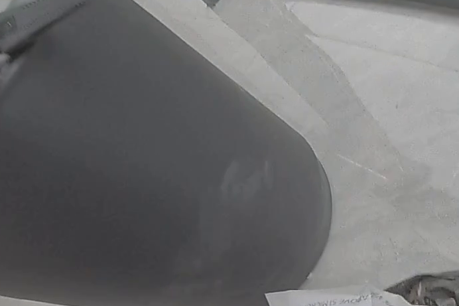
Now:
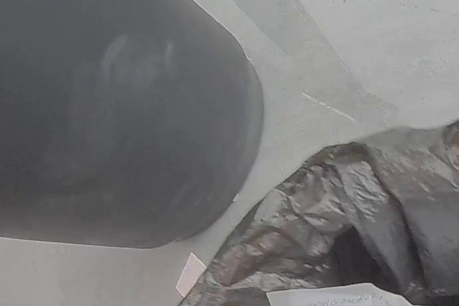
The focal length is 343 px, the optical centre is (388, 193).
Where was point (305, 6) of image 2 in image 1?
[363, 109]
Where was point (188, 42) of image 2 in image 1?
[277, 155]
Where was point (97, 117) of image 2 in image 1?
[215, 224]
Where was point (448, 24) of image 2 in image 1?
out of view
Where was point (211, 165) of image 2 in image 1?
[295, 252]
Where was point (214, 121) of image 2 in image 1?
[298, 217]
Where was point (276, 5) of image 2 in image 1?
[337, 106]
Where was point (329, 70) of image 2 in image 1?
[388, 169]
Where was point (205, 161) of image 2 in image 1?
[291, 250]
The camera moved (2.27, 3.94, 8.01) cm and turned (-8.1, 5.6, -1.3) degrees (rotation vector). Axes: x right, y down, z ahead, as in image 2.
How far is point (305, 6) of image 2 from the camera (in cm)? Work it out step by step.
In image 1: (363, 109)
Lens distortion: too large to triangulate
Depth: about 39.0 cm
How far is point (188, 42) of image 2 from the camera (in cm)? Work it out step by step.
In image 1: (277, 155)
Lens distortion: too large to triangulate
Depth: about 26.5 cm
